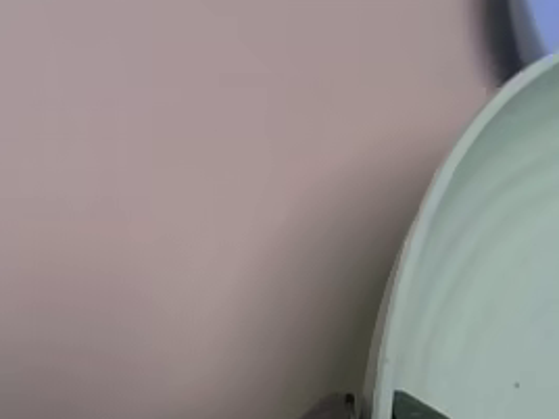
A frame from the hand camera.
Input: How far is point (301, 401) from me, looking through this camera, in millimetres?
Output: ~184 millimetres
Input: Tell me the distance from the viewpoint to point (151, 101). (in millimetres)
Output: ~216 millimetres
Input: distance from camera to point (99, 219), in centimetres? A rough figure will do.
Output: ~19 centimetres
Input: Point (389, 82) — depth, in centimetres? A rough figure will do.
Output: ~25 centimetres
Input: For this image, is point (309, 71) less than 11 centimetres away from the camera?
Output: No
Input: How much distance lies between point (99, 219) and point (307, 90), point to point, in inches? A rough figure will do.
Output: ~3 inches
